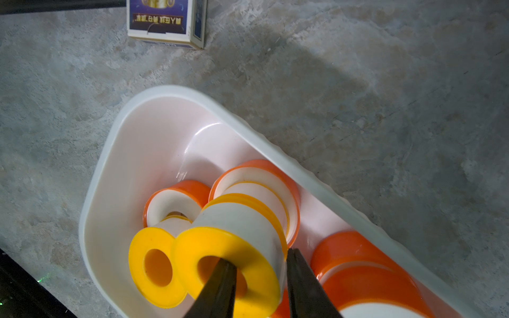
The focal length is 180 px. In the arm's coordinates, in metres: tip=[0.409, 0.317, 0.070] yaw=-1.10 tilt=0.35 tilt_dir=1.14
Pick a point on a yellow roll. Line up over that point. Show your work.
Yellow roll: at (158, 284)
Spot straight below the gripper: (258, 259)
Error right in the image ≈ -0.081 m
Error up in the image ≈ -0.047 m
Image right, in the arm's axes = (cos(yaw), sin(yaw)) = (cos(-1.10), sin(-1.10)) = (0.454, -0.891)
Image up, in the arm's axes = (-sin(yaw), cos(yaw)) = (0.891, 0.454)
Move = error right · image right + error up · image up = -0.081 · (0.454, -0.891) + (-0.047) · (0.891, 0.454) = (-0.079, 0.051) m
Target = tip + move = (0.409, 0.317) + (-0.079, 0.051) = (0.330, 0.368) m
Distance to move = √((-0.079)² + 0.051²) = 0.094 m
Lined up before the move (within 0.02 m)? 0.094 ≥ 0.02, so no
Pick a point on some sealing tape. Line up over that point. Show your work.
Sealing tape: at (184, 198)
Spot straight below the gripper: (258, 259)
Error right in the image ≈ -0.071 m
Error up in the image ≈ 0.009 m
Image right, in the arm's axes = (cos(yaw), sin(yaw)) = (cos(-1.10), sin(-1.10)) = (0.454, -0.891)
Image up, in the arm's axes = (-sin(yaw), cos(yaw)) = (0.891, 0.454)
Move = error right · image right + error up · image up = -0.071 · (0.454, -0.891) + 0.009 · (0.891, 0.454) = (-0.024, 0.067) m
Target = tip + move = (0.409, 0.317) + (-0.024, 0.067) = (0.385, 0.384) m
Distance to move = √((-0.024)² + 0.067²) = 0.071 m
Lined up before the move (within 0.02 m)? 0.071 ≥ 0.02, so no
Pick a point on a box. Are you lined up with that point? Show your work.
Box: at (167, 22)
Spot straight below the gripper: (258, 259)
Error right in the image ≈ -0.082 m
Error up in the image ≈ 0.135 m
Image right, in the arm's axes = (cos(yaw), sin(yaw)) = (cos(-1.10), sin(-1.10)) = (0.454, -0.891)
Image up, in the arm's axes = (-sin(yaw), cos(yaw)) = (0.891, 0.454)
Move = error right · image right + error up · image up = -0.082 · (0.454, -0.891) + 0.135 · (0.891, 0.454) = (0.083, 0.134) m
Target = tip + move = (0.409, 0.317) + (0.083, 0.134) = (0.492, 0.451) m
Distance to move = √(0.083² + 0.134²) = 0.158 m
Lined up (within 0.02 m)? 0.158 ≥ 0.02, so no
